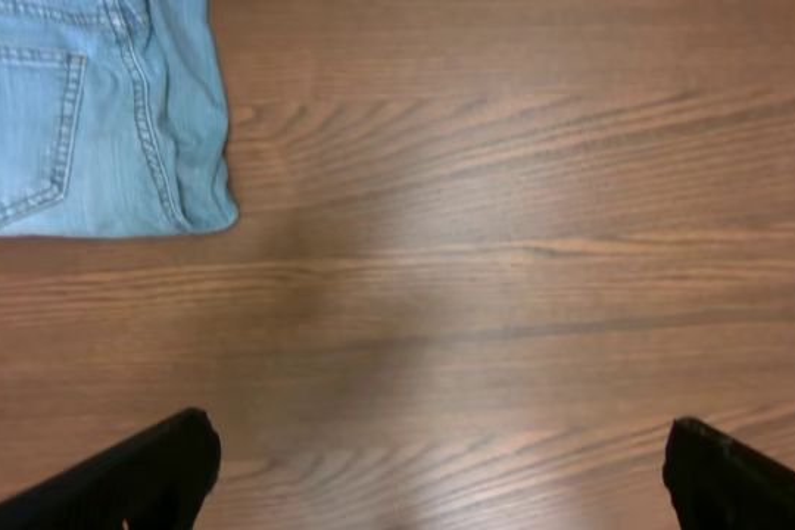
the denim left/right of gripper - left
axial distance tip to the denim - 27.9 centimeters
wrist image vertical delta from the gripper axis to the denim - up: 2.7 centimeters
